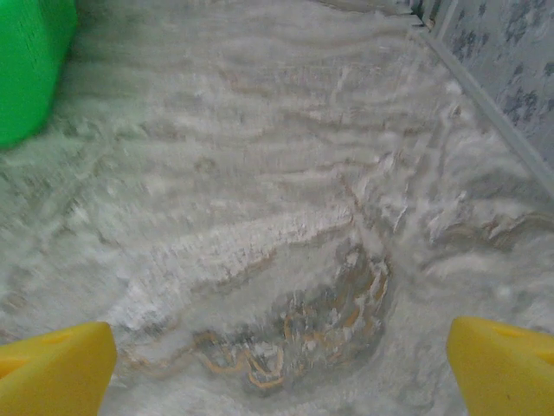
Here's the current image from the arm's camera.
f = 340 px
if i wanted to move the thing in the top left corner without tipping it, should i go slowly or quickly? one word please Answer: slowly
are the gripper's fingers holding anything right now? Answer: no, there's nothing between the two fingers.
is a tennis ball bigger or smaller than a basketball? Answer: a tennis ball is a lot smaller than a basketball.
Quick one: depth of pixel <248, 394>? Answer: 6.2in.
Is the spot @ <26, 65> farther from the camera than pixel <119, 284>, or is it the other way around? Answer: The spot @ <26, 65>.
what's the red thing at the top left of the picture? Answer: the thing at the top left is actually green, and only part of it is in view.
